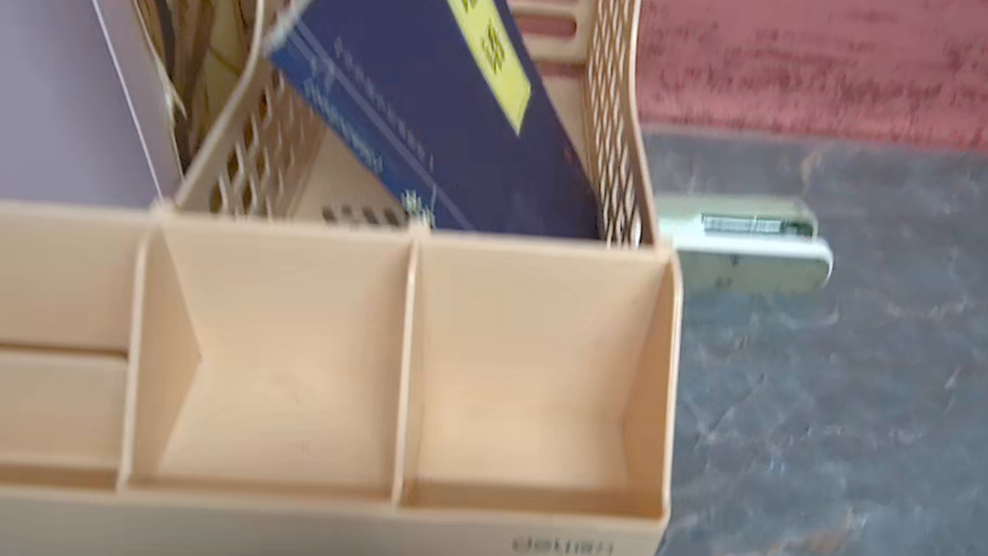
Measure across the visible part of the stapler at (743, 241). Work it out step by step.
Real size ≈ 4.6 cm
Edge pixels: (743, 195), (743, 291)
Size in pixels = 291 - 195 = 96 px
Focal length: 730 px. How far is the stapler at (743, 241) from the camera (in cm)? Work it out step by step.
Depth = focal length · real size / size in pixels = 730 · 4.6 / 96 = 35.0 cm
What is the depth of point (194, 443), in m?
0.234
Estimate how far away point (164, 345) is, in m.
0.225
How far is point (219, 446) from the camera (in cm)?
23.5
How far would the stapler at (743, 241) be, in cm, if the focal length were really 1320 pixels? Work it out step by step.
Depth = focal length · real size / size in pixels = 1320 · 4.6 / 96 = 63.2 cm
